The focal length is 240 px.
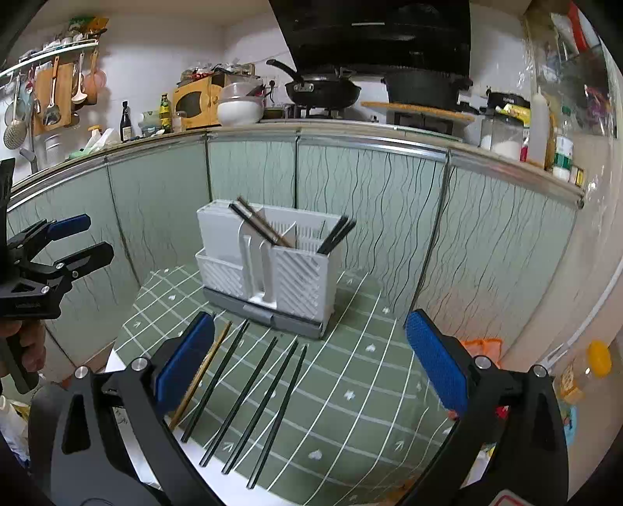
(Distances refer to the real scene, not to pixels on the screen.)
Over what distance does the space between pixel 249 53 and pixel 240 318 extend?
5.390ft

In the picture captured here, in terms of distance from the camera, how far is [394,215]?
64.6 cm

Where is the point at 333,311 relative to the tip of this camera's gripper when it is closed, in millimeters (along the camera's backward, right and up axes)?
(-311, 45, -83)

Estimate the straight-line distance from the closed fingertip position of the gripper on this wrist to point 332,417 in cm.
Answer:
22.9

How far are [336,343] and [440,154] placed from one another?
507 mm

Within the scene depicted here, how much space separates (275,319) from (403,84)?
2.754 ft

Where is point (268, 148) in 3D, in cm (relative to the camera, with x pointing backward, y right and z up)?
(-75.8, -13.9, 34.1)

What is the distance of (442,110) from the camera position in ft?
1.91

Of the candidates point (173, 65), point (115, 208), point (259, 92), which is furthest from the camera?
point (173, 65)

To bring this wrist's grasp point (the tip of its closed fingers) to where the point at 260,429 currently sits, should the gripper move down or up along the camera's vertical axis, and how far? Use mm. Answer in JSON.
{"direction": "down", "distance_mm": 196}

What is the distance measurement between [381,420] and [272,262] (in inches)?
10.73

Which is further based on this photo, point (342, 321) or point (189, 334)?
point (342, 321)

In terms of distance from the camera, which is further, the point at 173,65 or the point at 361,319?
the point at 173,65

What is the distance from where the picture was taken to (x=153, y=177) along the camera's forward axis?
724 millimetres

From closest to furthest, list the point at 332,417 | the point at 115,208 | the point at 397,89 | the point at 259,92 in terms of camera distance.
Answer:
the point at 332,417
the point at 115,208
the point at 397,89
the point at 259,92

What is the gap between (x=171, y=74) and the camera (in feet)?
3.27

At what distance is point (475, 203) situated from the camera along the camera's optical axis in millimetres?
497

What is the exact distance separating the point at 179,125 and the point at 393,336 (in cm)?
139.6

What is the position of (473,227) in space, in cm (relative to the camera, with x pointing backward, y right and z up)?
(-52.3, 43.3, 5.7)

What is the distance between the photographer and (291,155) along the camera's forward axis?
2.389 feet

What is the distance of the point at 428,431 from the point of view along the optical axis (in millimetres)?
242

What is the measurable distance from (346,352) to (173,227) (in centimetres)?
84.7

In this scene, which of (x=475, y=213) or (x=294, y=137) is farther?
(x=294, y=137)

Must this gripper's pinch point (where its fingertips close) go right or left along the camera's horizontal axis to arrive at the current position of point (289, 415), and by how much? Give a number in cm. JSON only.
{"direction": "left", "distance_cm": 2.6}

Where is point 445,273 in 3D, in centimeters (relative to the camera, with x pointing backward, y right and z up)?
(-61.5, 39.7, -7.2)

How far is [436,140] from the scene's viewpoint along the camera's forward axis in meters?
0.50

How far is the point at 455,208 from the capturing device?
0.53 m
